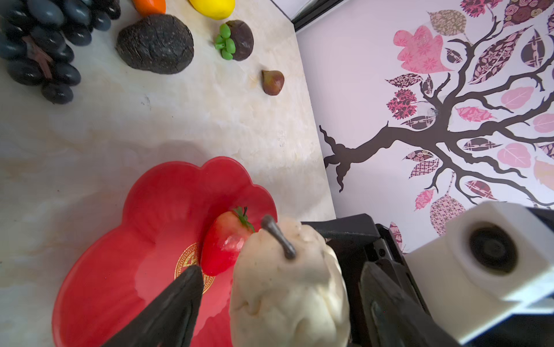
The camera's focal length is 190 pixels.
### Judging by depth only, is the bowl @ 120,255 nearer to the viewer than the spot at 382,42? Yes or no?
Yes

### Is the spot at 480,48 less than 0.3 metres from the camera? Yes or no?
No

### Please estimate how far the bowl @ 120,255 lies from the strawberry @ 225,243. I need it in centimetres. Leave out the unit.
10.2

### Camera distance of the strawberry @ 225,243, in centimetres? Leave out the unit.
23.9

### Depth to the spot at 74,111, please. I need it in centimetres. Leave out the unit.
17.9

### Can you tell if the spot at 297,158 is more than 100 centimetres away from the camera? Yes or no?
No

